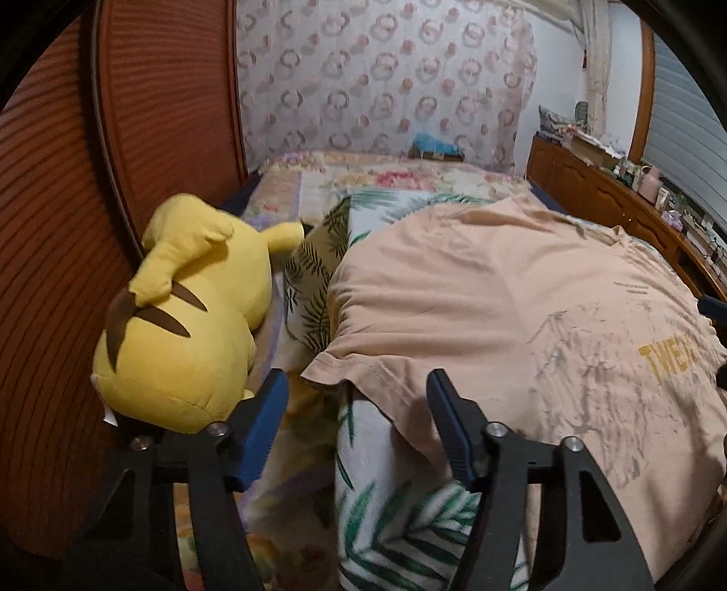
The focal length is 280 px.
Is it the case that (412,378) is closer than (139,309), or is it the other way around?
(412,378)

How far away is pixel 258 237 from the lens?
47.7cm

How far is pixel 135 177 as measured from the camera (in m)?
0.409

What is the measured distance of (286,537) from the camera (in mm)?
271

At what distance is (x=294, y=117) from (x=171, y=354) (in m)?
1.985

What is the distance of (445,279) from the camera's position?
0.207 metres

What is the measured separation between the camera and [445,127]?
5.669 ft

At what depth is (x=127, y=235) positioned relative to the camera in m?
0.436

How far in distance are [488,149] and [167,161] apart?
2.199m

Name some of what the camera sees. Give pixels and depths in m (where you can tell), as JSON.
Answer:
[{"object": "peach T-shirt", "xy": [500, 309], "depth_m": 0.185}, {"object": "leaf-print bedsheet", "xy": [391, 523], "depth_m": 0.100}, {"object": "brown slatted wardrobe", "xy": [68, 227]}, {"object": "wooden cabinet", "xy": [614, 200]}, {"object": "yellow plush toy", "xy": [191, 318], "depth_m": 0.314}]

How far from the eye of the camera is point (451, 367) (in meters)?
0.153

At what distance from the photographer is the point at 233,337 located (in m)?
0.364

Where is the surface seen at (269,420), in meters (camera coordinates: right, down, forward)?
(-0.031, 0.040, 0.091)

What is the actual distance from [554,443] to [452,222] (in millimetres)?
219

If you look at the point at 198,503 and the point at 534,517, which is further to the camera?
the point at 534,517

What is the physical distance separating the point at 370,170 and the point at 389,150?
903mm

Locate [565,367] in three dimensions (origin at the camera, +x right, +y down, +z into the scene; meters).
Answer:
(0.140, 0.040, 0.150)

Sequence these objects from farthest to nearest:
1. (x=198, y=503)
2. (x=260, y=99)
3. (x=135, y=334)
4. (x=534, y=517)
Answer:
(x=260, y=99)
(x=135, y=334)
(x=534, y=517)
(x=198, y=503)
